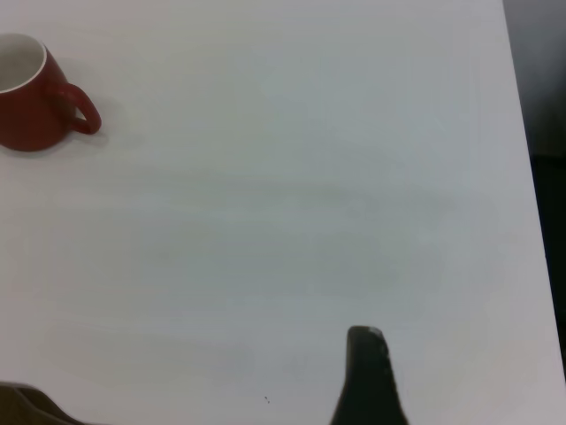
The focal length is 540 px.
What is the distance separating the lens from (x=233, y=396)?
44.1cm

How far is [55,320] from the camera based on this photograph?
0.47 metres

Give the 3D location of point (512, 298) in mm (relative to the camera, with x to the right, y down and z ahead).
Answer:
(209, 73, 485)

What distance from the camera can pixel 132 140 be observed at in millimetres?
563

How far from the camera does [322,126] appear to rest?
57.6cm

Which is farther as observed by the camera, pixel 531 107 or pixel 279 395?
pixel 531 107

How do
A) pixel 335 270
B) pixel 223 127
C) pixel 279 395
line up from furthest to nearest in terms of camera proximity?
pixel 223 127, pixel 335 270, pixel 279 395

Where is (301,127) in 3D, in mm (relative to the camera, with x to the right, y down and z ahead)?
(25, -96, 575)

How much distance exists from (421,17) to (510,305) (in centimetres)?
36.6

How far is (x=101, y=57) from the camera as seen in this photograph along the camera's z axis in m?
0.62

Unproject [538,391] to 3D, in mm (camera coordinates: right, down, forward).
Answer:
(214, 144, 446)

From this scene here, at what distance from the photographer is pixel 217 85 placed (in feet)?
1.97

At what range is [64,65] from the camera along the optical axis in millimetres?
612

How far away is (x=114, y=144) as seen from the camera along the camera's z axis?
0.56 m

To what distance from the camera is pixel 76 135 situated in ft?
1.85

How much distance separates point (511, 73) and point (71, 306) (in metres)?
0.53

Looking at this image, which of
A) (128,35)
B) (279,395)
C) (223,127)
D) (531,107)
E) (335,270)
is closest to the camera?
(279,395)

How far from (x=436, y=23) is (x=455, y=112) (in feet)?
0.45

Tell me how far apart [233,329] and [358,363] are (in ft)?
1.22

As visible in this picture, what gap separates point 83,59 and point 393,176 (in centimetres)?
37.2

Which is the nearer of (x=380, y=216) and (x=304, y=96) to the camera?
(x=380, y=216)
